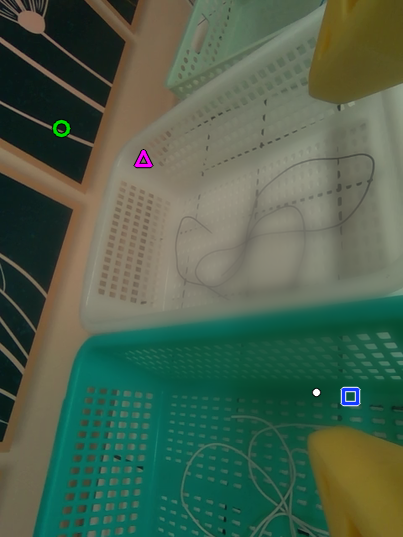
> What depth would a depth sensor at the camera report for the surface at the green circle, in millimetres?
483
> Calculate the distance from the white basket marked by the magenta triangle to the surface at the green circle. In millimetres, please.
139
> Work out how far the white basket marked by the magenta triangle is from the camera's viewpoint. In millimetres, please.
455
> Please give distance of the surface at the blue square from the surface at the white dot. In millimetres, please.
28
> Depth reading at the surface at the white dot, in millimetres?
276
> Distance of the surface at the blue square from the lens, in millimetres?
258
